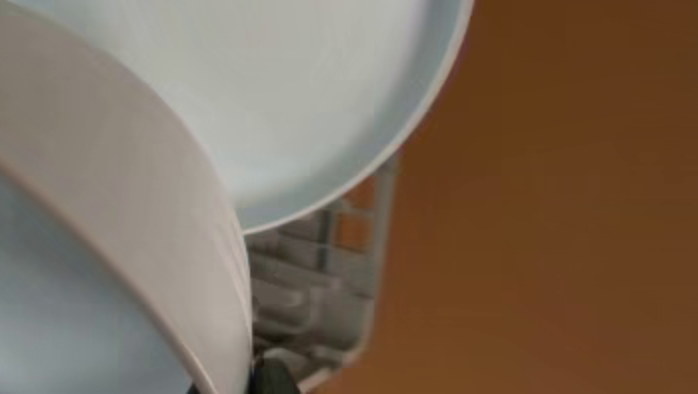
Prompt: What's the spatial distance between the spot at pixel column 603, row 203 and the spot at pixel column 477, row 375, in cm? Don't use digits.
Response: eighteen centimetres

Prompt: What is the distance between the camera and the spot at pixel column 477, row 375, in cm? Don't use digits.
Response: fifty-nine centimetres

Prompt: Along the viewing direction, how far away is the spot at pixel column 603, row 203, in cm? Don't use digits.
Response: fifty-six centimetres

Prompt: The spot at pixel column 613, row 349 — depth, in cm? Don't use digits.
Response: fifty-five centimetres

